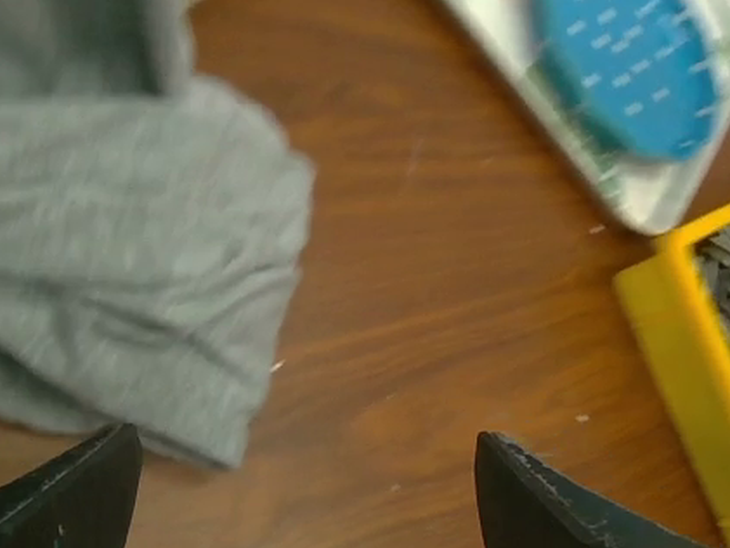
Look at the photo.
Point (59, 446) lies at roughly 264 millimeters from the camera.
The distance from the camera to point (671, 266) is 429 millimeters.
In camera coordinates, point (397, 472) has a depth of 344 millimeters.
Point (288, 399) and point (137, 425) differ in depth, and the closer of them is point (137, 425).
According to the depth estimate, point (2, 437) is 254 millimeters from the camera.
